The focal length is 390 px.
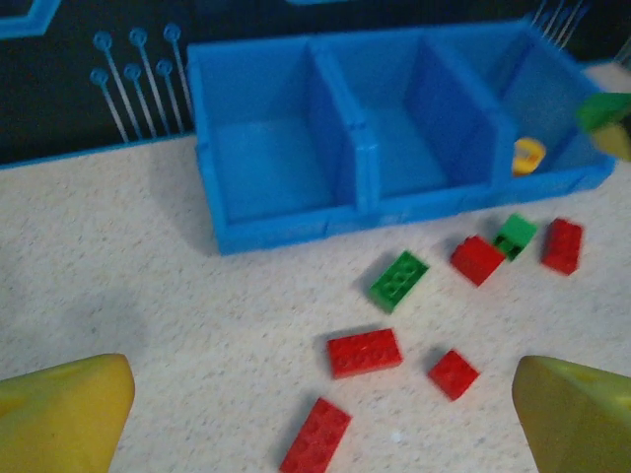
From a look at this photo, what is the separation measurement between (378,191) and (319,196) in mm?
102

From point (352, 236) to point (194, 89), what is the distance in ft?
0.759

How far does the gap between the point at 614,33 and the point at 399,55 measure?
1.536 ft

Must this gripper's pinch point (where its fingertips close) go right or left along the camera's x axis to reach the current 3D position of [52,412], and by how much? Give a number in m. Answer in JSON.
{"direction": "left", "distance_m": 0.048}

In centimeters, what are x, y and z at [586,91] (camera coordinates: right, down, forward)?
(32.0, -17.1, 44.9)

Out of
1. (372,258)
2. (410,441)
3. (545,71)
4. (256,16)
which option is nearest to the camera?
(410,441)

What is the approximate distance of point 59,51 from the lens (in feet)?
1.343

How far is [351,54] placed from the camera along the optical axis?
484 mm

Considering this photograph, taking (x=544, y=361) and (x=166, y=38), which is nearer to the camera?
(x=544, y=361)

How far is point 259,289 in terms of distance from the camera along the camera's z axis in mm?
393

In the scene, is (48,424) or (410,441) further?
(410,441)

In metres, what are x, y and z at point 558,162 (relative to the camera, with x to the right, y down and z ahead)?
(0.320, -0.097, 0.500)

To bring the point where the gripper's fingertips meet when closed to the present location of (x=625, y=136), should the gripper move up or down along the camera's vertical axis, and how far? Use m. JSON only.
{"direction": "up", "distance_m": 0.108}

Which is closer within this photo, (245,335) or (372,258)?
(245,335)

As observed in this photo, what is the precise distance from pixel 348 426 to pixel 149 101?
442 millimetres

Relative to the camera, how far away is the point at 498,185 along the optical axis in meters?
0.410

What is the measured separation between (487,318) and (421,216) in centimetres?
12.5

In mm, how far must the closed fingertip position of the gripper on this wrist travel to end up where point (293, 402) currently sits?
265

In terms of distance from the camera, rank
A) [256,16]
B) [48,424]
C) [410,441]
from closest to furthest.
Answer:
[48,424] → [410,441] → [256,16]

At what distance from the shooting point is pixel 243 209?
0.448m

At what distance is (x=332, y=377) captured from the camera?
1.130ft

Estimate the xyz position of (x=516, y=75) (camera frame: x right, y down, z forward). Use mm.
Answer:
(287, -230, 544)

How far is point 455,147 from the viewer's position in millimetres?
466

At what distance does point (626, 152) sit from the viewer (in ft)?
0.945

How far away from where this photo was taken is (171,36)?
1.429ft

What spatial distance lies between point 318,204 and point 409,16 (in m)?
0.294

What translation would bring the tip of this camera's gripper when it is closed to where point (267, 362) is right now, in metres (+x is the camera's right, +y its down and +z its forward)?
(-0.045, 0.081, 0.258)
